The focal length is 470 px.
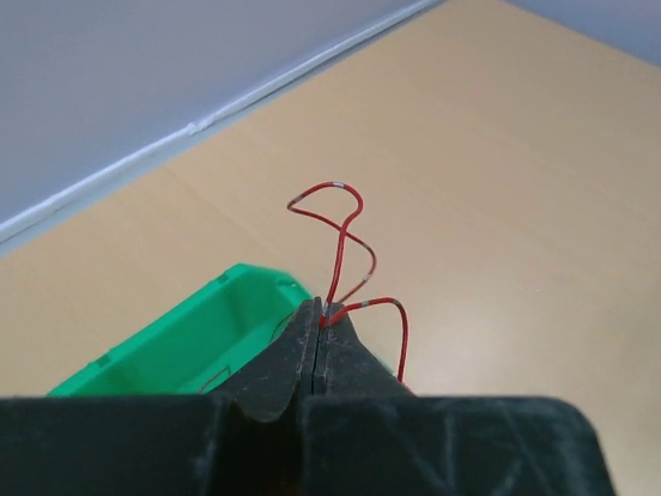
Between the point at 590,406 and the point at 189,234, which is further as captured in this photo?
the point at 189,234

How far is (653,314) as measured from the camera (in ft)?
1.317

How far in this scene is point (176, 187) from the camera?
0.480 meters

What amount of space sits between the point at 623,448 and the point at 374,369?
343 mm

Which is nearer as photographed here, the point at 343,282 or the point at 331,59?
the point at 343,282

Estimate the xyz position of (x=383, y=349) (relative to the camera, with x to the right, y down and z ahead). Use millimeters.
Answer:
(43, 82, 377)

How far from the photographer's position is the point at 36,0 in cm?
36.8

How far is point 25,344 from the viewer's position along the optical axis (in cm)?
37.4

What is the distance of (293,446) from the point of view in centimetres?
5.1

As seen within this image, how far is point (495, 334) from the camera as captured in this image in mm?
387

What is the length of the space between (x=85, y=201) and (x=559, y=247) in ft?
1.555

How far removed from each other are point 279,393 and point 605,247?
1.511 feet

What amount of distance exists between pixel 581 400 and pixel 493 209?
0.655 ft

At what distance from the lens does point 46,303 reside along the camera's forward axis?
1.303 feet

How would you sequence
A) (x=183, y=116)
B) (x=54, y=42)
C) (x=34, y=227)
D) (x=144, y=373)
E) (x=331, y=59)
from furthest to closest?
(x=331, y=59), (x=183, y=116), (x=34, y=227), (x=54, y=42), (x=144, y=373)

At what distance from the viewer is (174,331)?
30.9 centimetres

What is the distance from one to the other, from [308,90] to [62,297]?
1.183ft

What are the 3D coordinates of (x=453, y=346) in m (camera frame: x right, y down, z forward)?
(0.101, 0.081, 0.380)

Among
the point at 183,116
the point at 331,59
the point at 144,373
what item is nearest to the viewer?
the point at 144,373

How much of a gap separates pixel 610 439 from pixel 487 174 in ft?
0.917

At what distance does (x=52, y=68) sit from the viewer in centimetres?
40.5

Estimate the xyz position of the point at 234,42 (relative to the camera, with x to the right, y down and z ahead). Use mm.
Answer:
(-107, -229, 528)

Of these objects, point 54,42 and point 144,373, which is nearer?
point 144,373
